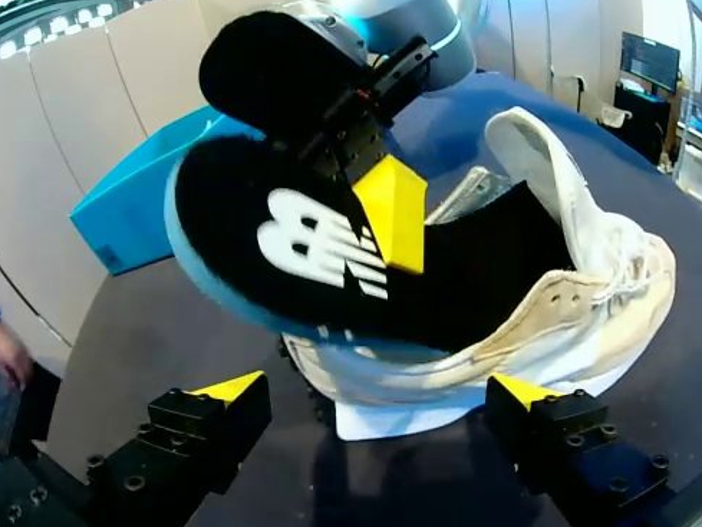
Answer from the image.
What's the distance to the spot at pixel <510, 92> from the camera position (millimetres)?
~594 millimetres.
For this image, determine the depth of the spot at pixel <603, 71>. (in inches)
~52.5 inches.
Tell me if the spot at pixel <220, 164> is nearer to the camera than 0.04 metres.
No.
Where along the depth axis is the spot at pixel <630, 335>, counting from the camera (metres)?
~0.114 metres.
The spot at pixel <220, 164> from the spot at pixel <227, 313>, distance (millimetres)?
~243 millimetres.
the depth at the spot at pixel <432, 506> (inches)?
~5.2 inches.
